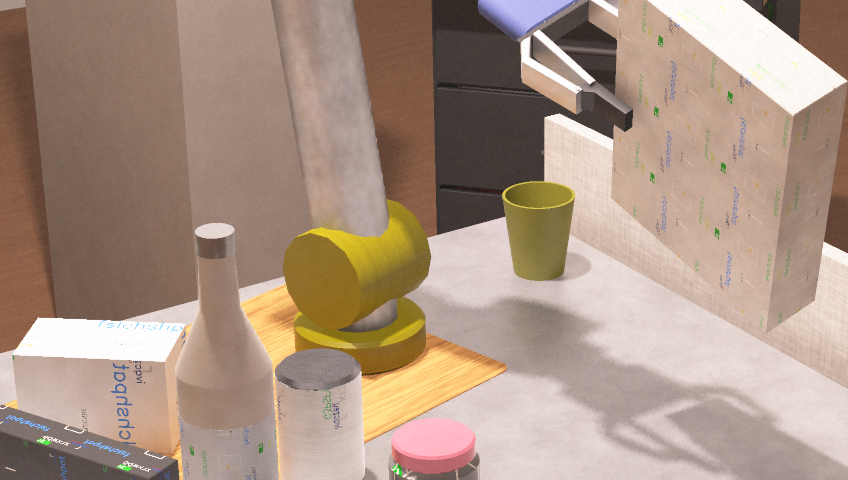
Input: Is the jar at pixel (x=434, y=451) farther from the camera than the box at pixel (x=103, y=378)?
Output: No.
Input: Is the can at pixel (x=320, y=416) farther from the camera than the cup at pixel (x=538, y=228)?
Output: No.
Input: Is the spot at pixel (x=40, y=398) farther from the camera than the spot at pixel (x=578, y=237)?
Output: No.
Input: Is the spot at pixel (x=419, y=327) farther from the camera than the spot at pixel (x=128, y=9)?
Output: No.
